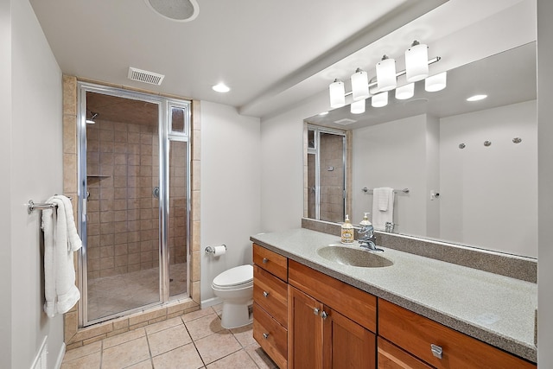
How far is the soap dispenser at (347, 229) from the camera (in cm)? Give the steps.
Edges: (347, 214), (347, 243)
True size: about 20.9 cm
Apparent size = 243 - 214 = 29 px
Focal length: about 240 px
Depth = focal length * true size / apparent size = 240 * 20.9 / 29 = 173.0 cm
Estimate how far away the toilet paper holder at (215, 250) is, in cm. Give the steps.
Edges: (204, 251), (226, 248)
True size: about 24.2 cm
Apparent size = sqrt((226 - 204)^2 + (251 - 248)^2) = 22 px
Depth = focal length * true size / apparent size = 240 * 24.2 / 22 = 264.0 cm
